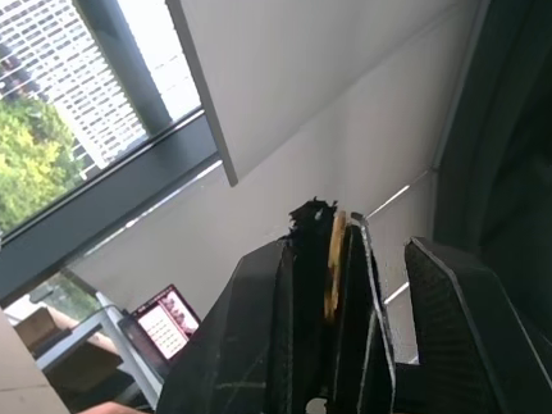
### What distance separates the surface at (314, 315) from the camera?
0.103 m

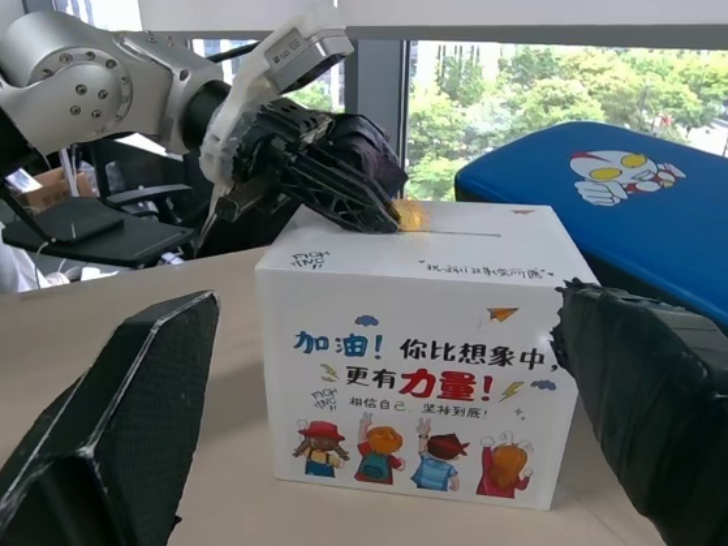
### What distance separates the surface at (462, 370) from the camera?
0.261 m

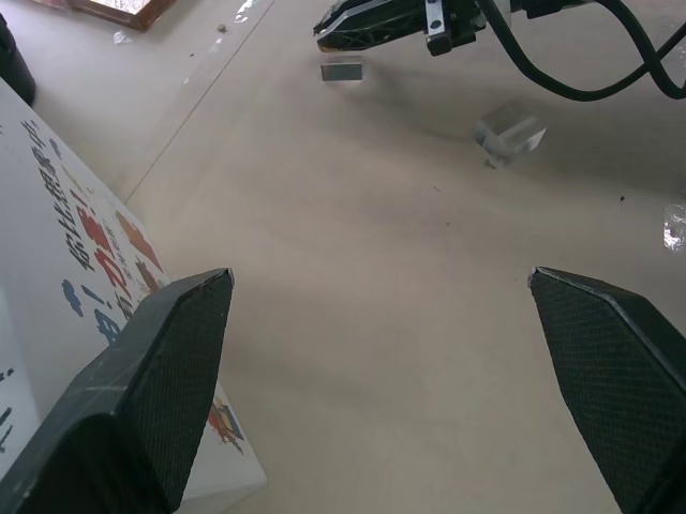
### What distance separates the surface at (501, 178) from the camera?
0.257 m

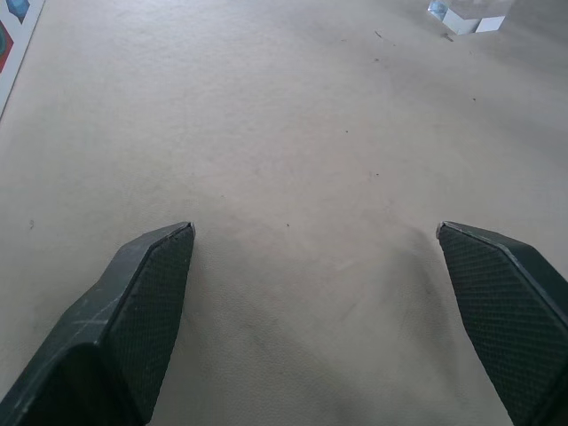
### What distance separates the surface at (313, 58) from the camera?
0.160 m

